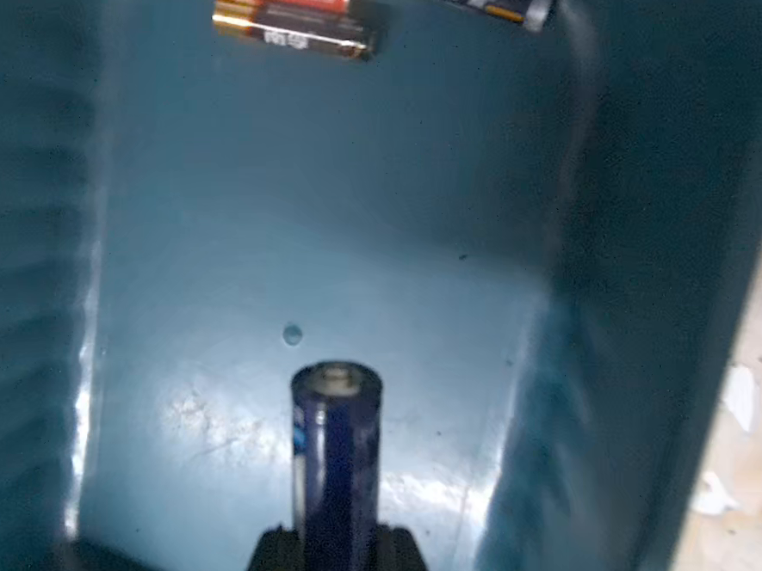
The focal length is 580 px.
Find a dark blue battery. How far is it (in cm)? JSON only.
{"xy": [336, 389], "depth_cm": 7.8}
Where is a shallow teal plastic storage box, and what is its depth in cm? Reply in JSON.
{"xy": [135, 192], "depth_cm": 17.1}
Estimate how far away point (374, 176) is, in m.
0.159
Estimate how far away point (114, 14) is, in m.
0.161
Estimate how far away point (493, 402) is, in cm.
16.2
